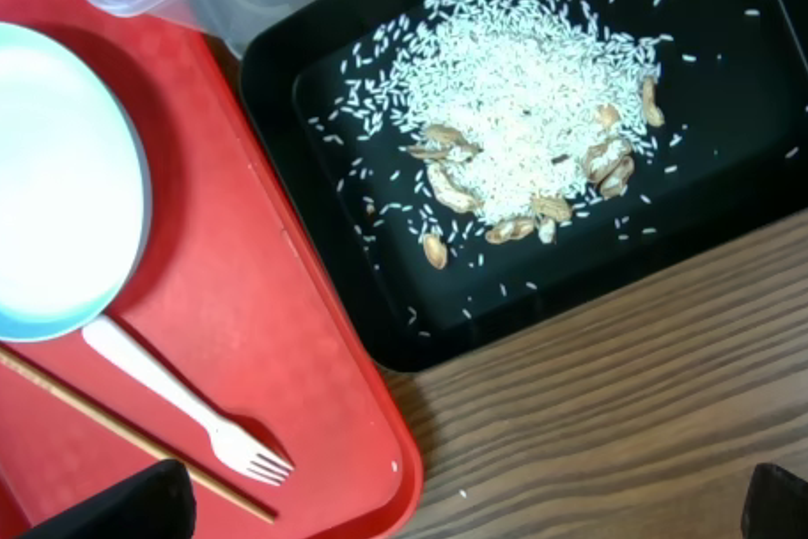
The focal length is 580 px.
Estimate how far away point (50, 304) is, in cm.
36.1
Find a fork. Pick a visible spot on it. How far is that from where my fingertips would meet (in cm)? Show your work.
Where the fingertips would meet: at (466, 489), depth ≈ 9.5 cm
Fork: at (243, 454), depth ≈ 35.3 cm
Forward = object depth - fingertip depth = 35.3 - 9.5 = 25.8 cm
Right of the fingertips ≈ -13.7 cm
Down from the fingertips ≈ 7.4 cm
Straight-line distance = sqrt(forward^2 + right^2 + down^2) = sqrt(25.8^2 + (-13.7)^2 + 7.4^2) = 30.1 cm
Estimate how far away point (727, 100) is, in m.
0.286
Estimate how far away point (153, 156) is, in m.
0.337
